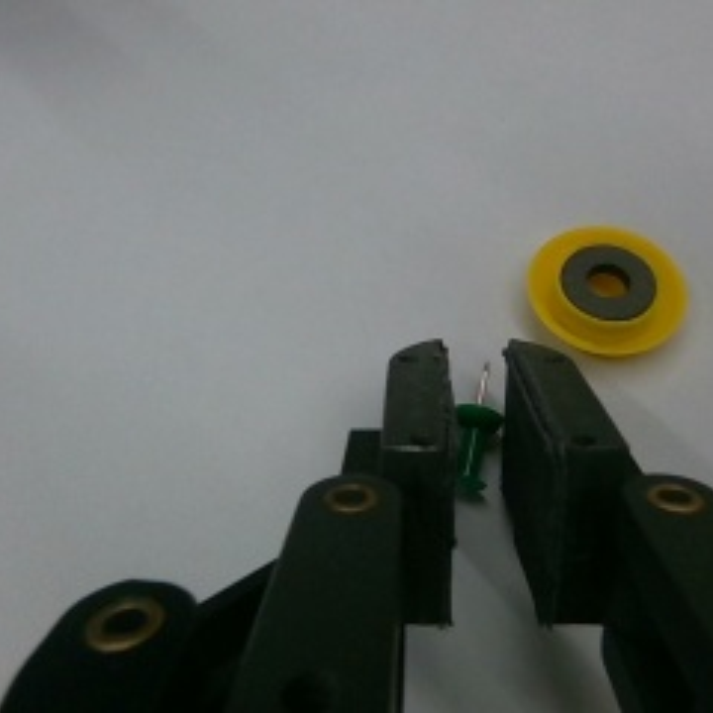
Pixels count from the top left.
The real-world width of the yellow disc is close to 2.8 centimeters.
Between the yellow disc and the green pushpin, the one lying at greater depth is the yellow disc.
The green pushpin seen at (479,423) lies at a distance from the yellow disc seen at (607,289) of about 4.4 centimeters.
